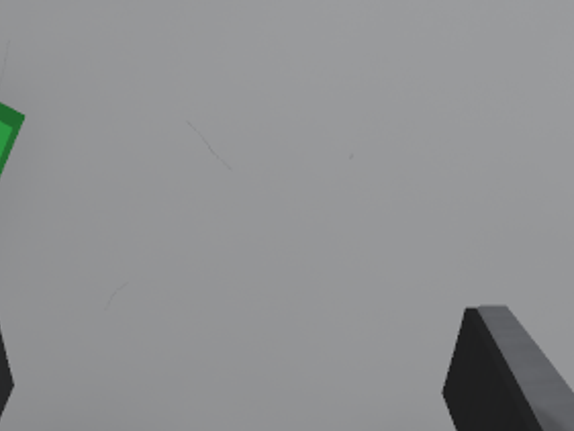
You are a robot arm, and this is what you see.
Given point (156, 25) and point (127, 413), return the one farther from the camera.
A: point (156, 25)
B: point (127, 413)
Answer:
B
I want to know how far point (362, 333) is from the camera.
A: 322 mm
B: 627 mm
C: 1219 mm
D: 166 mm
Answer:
D
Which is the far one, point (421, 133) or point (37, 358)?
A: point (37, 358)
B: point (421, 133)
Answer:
A
